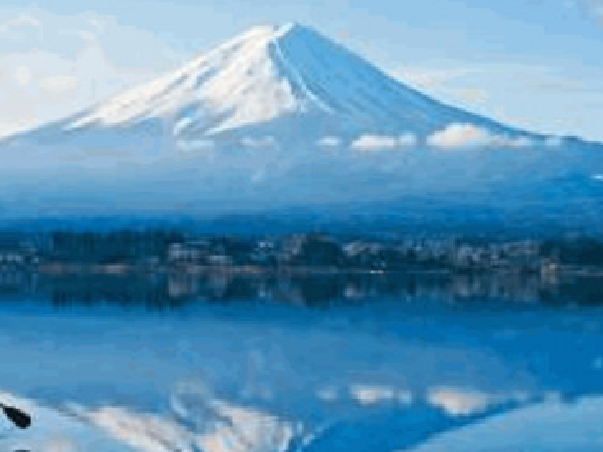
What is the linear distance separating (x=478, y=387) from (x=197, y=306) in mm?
21602

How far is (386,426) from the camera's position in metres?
18.9

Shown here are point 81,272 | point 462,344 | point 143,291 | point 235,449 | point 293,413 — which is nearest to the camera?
point 235,449

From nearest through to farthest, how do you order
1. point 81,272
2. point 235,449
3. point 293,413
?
point 235,449 → point 293,413 → point 81,272

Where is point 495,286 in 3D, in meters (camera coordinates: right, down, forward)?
(7.18, 2.25, 61.88)

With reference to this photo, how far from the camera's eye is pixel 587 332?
35678 mm

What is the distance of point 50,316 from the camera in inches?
1542

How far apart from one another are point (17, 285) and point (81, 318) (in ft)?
75.5

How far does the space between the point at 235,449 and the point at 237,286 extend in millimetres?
43871

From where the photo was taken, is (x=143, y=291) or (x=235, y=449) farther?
(x=143, y=291)

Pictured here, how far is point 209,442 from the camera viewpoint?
57.1ft

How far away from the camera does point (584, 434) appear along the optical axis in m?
18.5

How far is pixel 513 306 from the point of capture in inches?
1825

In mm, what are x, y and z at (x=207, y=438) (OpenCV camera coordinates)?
(-999, 2262, 17780)

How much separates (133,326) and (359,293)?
64.4 feet

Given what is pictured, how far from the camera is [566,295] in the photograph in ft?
178

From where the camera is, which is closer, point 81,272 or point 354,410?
point 354,410

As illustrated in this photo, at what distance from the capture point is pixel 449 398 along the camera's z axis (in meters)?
22.1

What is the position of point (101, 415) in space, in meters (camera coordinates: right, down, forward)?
(-2.33, 2.20, 19.36)

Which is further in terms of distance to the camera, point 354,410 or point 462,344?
point 462,344

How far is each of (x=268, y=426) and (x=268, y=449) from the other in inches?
73.2

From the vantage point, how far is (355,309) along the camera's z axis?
43.5m

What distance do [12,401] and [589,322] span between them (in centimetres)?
2109
